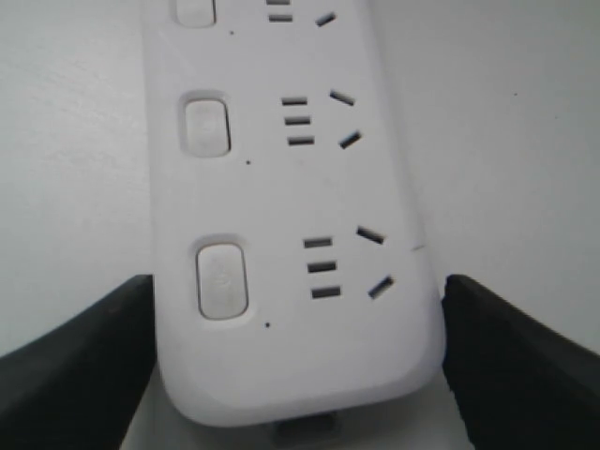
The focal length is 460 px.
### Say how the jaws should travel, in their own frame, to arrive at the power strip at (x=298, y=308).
I'd say 0.002 m to the left, 0.011 m up and 0.008 m back.

